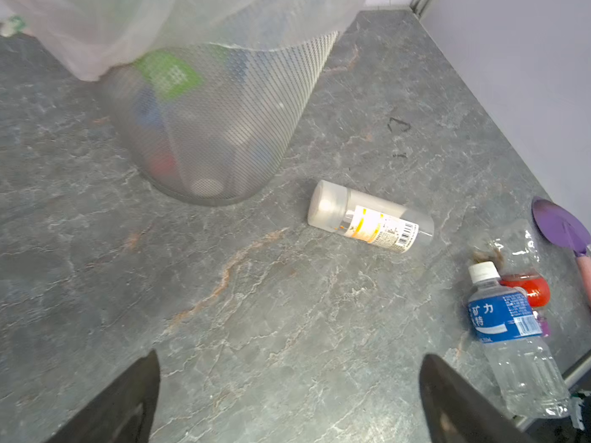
Q: How far is the frosted bottle at (371, 223) from me, looking through this camera? In cm, please. Tell me briefly.
A: 35.0 cm, roughly.
Q: How far is the crushed red-label bottle at (525, 289) from me, looking through this camera? In cm, please. Tell me briefly.
A: 38.8 cm, roughly.
Q: How far is the blue-label bottle at (503, 327) from me, looking through this camera? In cm, please. Tell me briefly.
A: 35.0 cm, roughly.
Q: How far is the point at (415, 311) from me, looking through this camera? In cm, please. Tell me briefly.
A: 38.4 cm, roughly.
